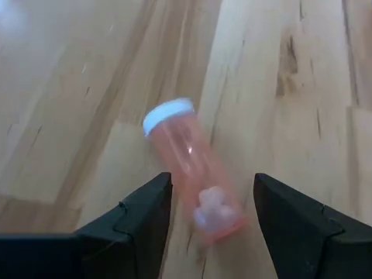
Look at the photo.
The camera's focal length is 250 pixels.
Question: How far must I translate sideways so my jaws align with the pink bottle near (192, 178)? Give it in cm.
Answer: left by 1.1 cm

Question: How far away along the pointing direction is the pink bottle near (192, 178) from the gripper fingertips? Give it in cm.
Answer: approx. 1.7 cm

